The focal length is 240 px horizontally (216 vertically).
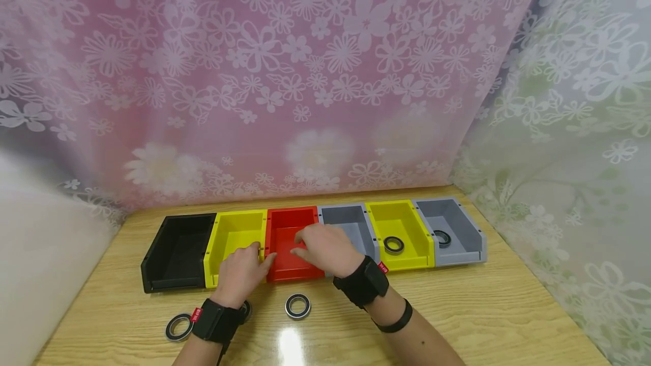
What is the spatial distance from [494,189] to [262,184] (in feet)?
2.046

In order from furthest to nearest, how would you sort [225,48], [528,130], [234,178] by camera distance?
[234,178] → [528,130] → [225,48]

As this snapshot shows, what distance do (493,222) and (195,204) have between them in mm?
849

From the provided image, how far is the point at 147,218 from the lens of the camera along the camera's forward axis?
28.01 inches

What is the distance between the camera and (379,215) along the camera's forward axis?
0.718 metres

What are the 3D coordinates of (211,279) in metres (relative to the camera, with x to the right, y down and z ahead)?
(-0.226, 0.221, 0.505)

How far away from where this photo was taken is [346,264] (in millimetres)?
361

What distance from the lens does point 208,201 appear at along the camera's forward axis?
2.370ft

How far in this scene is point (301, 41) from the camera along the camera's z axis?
426 millimetres

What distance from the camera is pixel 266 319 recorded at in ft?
1.582

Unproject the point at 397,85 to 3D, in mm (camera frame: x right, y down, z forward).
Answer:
(155, -219, 495)

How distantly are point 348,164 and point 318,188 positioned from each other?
0.122 meters

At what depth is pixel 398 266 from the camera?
1.771ft

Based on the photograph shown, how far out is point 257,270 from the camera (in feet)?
1.450

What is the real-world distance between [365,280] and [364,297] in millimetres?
32

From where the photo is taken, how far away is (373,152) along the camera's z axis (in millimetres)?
626

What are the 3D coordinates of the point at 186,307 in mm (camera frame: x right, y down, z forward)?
(-275, 281, 500)

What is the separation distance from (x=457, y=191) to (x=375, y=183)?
0.288 meters

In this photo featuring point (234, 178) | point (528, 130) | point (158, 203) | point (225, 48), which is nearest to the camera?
point (225, 48)

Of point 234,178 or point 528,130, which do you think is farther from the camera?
point 234,178

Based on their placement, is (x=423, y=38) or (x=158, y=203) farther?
(x=158, y=203)

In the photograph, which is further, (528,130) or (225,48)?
(528,130)

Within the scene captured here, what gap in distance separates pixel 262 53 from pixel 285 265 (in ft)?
1.626
